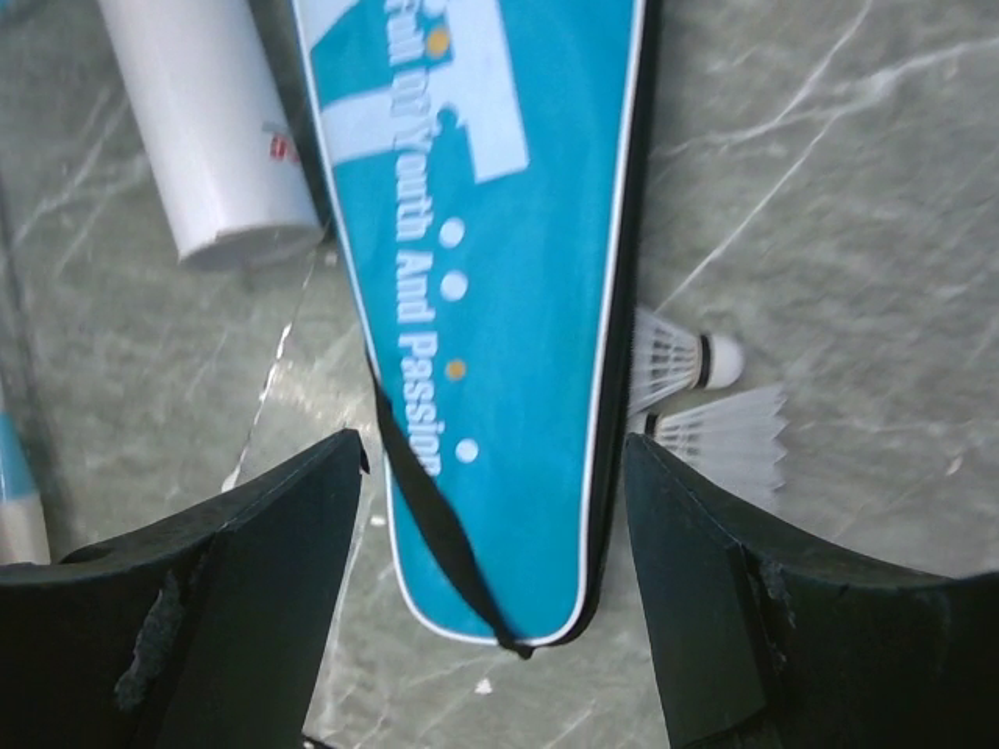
> If the gripper's fingertips are the origin and the axes are the camera's (x right, y down, z forward), what are the white shuttlecock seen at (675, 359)'s coordinates in centimeters?
(8.1, -2.4, 13.5)
> Give me the position of the teal bag lettered SPORT, taking the gripper's closed fingertip point as the reference, in centimeters along the camera axes (x right, y down, z forward).
(-0.9, -12.9, 12.4)
> To reach the white tube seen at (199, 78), what x, y, z offset in centimeters should be added to the fingertip position? Axes are the camera's: x right, y down, z forward.
(-13.0, -14.5, 11.4)
